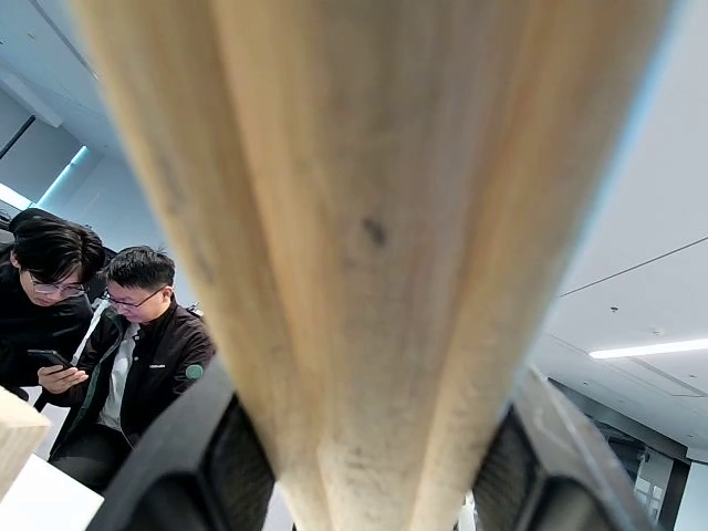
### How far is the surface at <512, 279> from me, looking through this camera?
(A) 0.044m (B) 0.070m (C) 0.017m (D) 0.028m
A

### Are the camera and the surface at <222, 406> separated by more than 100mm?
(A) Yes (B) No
B

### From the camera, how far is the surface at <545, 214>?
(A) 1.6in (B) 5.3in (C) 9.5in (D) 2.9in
A

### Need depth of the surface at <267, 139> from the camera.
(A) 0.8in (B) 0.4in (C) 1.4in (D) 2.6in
C

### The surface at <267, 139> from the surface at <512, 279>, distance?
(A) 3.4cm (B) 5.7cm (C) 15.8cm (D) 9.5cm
A

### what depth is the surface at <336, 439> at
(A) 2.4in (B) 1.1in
A

